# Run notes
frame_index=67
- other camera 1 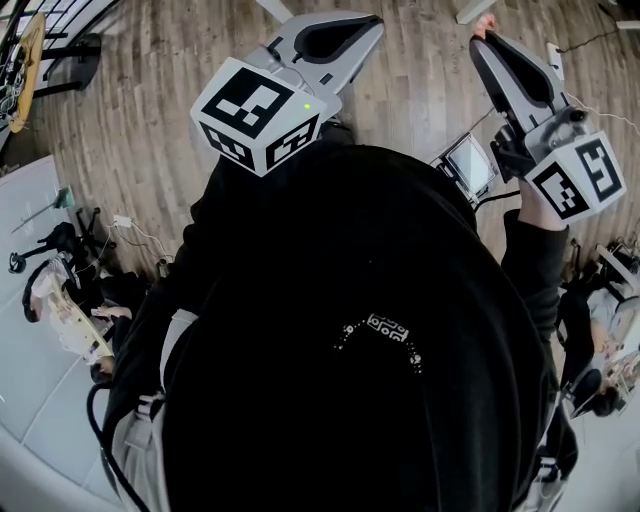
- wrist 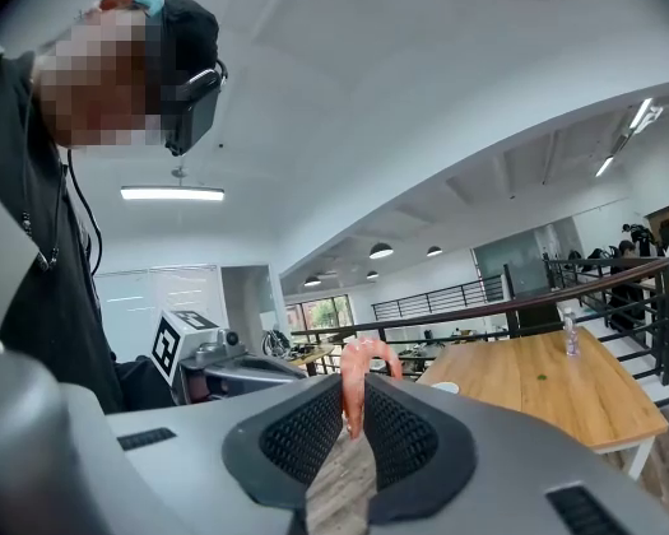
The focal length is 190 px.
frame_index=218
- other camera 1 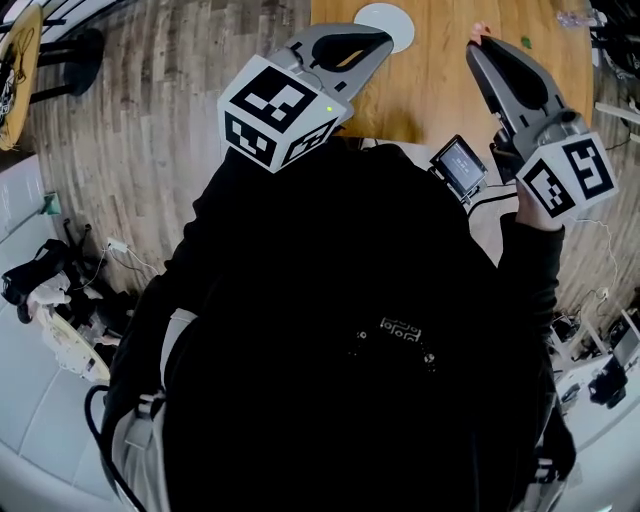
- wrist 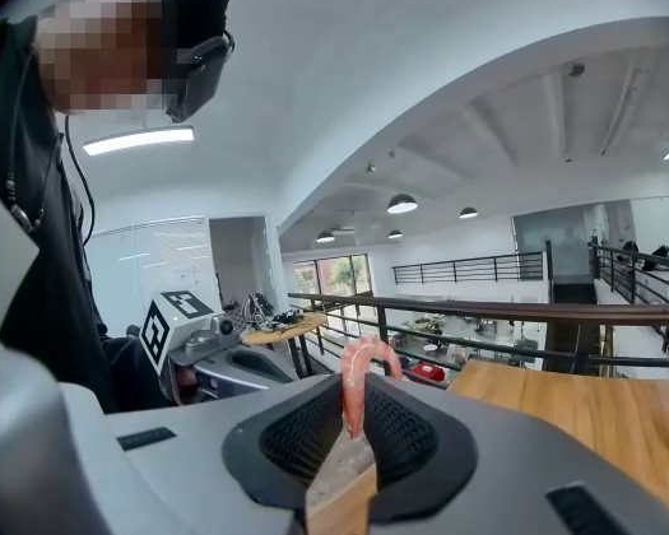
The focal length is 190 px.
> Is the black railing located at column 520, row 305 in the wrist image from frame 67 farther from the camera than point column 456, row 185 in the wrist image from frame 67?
no
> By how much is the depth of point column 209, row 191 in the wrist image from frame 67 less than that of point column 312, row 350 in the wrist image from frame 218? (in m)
0.77 meters
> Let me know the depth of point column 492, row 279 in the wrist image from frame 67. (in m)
4.86 meters
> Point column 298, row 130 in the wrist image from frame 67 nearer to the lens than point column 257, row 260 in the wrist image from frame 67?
yes
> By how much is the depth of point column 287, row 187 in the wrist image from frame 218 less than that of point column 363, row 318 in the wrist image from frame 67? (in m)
5.64 meters
